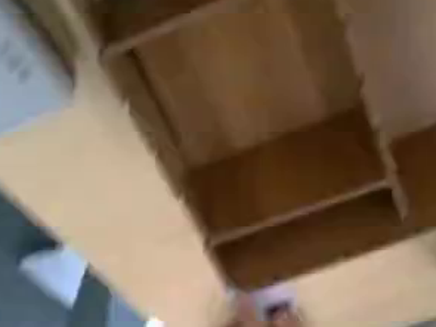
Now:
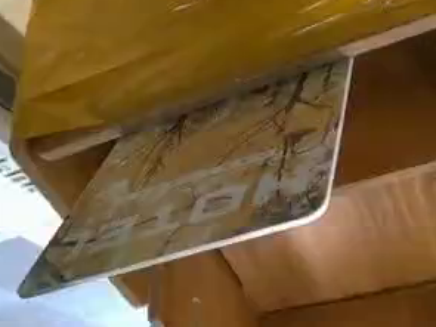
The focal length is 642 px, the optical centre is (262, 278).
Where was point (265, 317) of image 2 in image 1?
[196, 170]
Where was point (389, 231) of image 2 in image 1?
[282, 85]
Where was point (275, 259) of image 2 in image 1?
[205, 116]
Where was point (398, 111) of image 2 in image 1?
out of view
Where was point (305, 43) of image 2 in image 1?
out of view
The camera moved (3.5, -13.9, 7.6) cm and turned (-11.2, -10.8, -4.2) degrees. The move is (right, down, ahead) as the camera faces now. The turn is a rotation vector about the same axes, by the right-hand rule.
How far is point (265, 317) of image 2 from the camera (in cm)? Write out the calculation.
In image 1: (196, 170)
Lens distortion: small
With the camera's turn undone = (196, 170) rotated by (11.2, 10.8, 4.2) degrees = (331, 34)
Disparity in y = 34 − 317 = -283 px
Pixels from centre = 34 − 278 = -244 px
Depth = (focal length × move down − pixels from centre × move ahead) ÷ disparity = (642 × (-13.9) − (-244) × 7.6) ÷ (-283) = (-8923.8 − (-1854.4)) ÷ (-283) = -7069.4 ÷ (-283) = 25.0 cm
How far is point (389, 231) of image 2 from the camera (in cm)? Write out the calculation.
In image 1: (282, 85)
Lens distortion: small
With the camera's turn undone = (282, 85) rotated by (11.2, 10.8, 4.2) degrees = (434, -63)
Disparity in y = -63 − 231 = -294 px
Pixels from centre = -63 − 278 = -341 px
Depth = (focal length × move down − pixels from centre × move ahead) ÷ disparity = (642 × (-13.9) − (-341) × 7.6) ÷ (-294) = (-8923.8 − (-2591.6)) ÷ (-294) = -6332.2 ÷ (-294) = 21.5 cm
